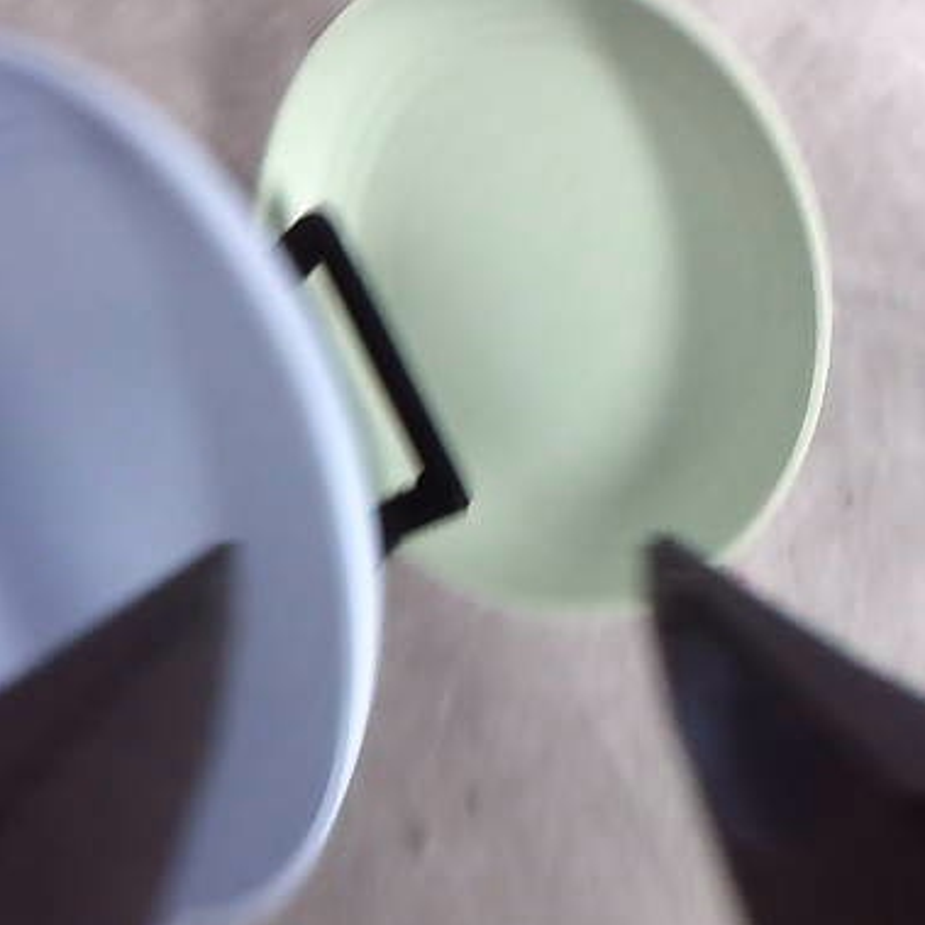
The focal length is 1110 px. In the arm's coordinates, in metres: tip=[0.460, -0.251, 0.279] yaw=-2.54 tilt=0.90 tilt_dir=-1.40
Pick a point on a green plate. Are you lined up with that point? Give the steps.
Green plate: at (567, 191)
Going straight down, the gripper lands at: (44, 778)
Error right in the image ≈ 0.107 m
Error up in the image ≈ 0.161 m
Image right, in the arm's axes = (cos(yaw), sin(yaw)) = (cos(-2.54), sin(-2.54)) = (-0.824, -0.566)
Image up, in the arm's axes = (-sin(yaw), cos(yaw)) = (0.566, -0.824)
Move = error right · image right + error up · image up = 0.107 · (-0.824, -0.566) + 0.161 · (0.566, -0.824) = (0.003, -0.193) m
Goal = tip + move = (0.460, -0.251) + (0.003, -0.193) = (0.463, -0.444) m
Length of the move = √(0.003² + (-0.193)²) = 0.193 m
Lined up (within 0.02 m)? 0.193 ≥ 0.02, so no
